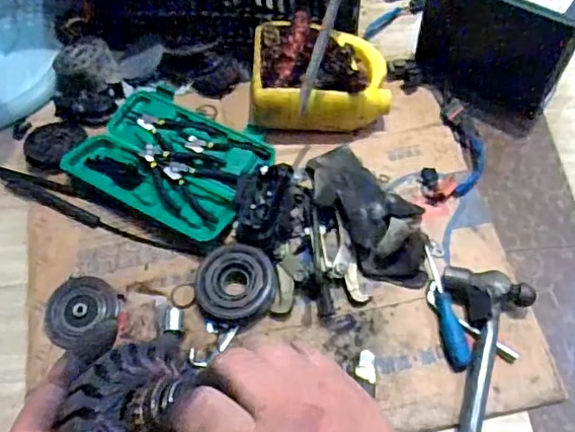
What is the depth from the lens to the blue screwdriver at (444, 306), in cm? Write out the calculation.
Opposite edges: (425, 244), (466, 368)
Real size across the line of sight ~ 18.1 cm
Size in pixels = sqrt((466 - 425)**2 + (368 - 244)**2) = 131 px
Focal length ~ 570 px
Depth = focal length * real size / size in pixels = 570 * 18.1 / 131 = 78.8 cm
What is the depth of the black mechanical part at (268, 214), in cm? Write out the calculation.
Opposite edges: (268, 165), (268, 254)
Real size across the line of sight ~ 13.0 cm
Size in pixels = 254 - 165 = 89 px
Depth = focal length * real size / size in pixels = 570 * 13.0 / 89 = 83.3 cm
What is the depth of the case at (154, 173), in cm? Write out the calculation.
Opposite edges: (84, 139), (232, 222)
Real size across the line of sight ~ 28.2 cm
Size in pixels = sqrt((232 - 84)**2 + (222 - 139)**2) = 170 px
Depth = focal length * real size / size in pixels = 570 * 28.2 / 170 = 94.6 cm
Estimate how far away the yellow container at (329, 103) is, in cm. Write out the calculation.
Opposite edges: (250, 93), (392, 94)
Real size across the line of sight ~ 23.8 cm
Size in pixels = sqrt((392 - 250)**2 + (94 - 93)**2) = 142 px
Depth = focal length * real size / size in pixels = 570 * 23.8 / 142 = 95.5 cm
